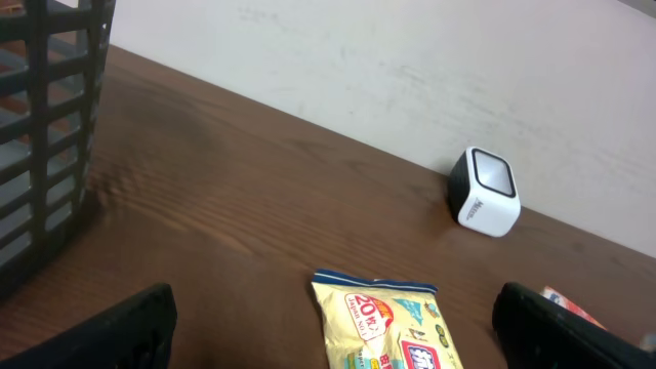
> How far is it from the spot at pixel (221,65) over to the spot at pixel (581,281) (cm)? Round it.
68 cm.
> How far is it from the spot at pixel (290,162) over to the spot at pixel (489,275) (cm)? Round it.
31 cm.
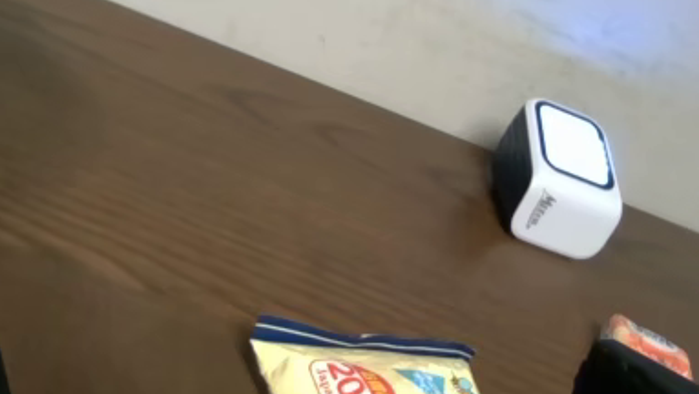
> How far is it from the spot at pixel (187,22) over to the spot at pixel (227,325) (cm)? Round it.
37 cm.
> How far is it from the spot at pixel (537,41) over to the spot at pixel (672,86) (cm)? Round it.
15 cm.
